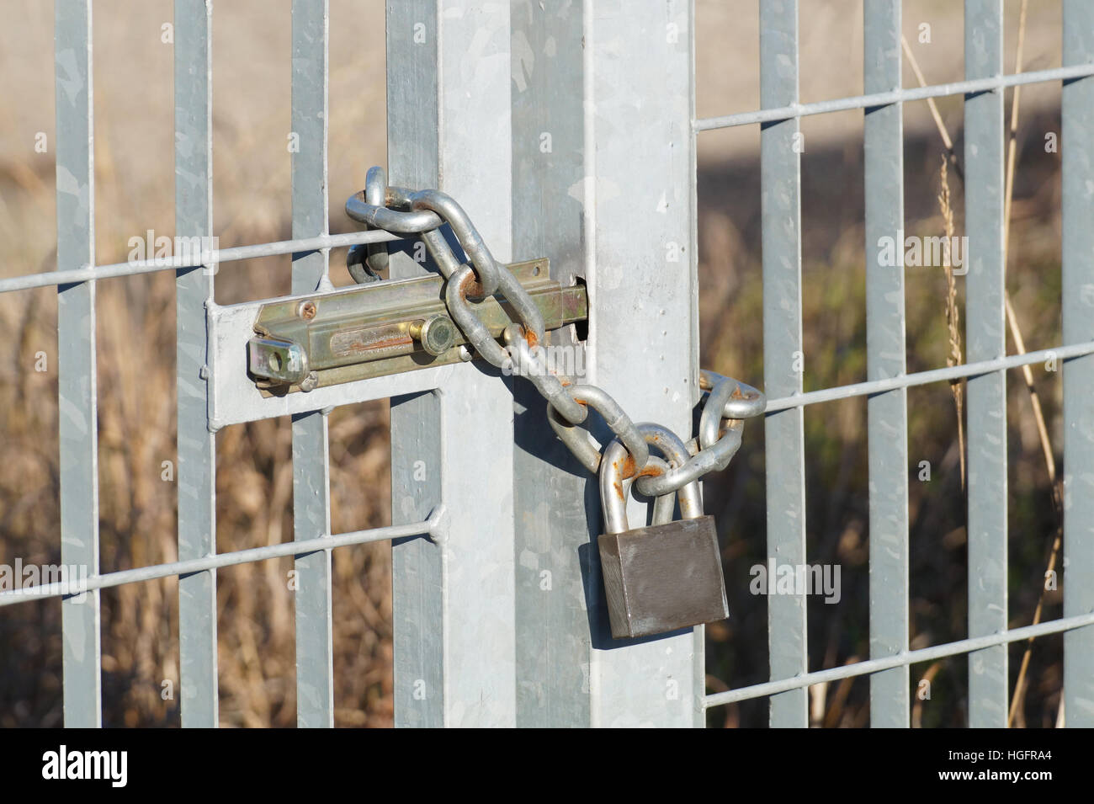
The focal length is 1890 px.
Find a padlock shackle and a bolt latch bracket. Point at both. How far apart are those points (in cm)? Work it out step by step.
Padlock shackle: pixel (660, 467), depth ≈ 78.7 cm
Bolt latch bracket: pixel (385, 328), depth ≈ 74.9 cm
Difference across the image ≈ 12.5 cm
Depth difference = 78.7 - 74.9 = 3.8 cm
Distance = sqrt(difference across the image^2 + depth difference^2) = sqrt(12.5^2 + 3.8^2) = 13.1 cm
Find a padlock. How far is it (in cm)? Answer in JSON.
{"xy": [656, 557], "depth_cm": 78.7}
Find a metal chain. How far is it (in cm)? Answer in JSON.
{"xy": [533, 361], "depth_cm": 75.1}
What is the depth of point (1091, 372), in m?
0.978
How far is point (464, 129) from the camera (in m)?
0.774
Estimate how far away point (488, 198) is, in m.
0.786
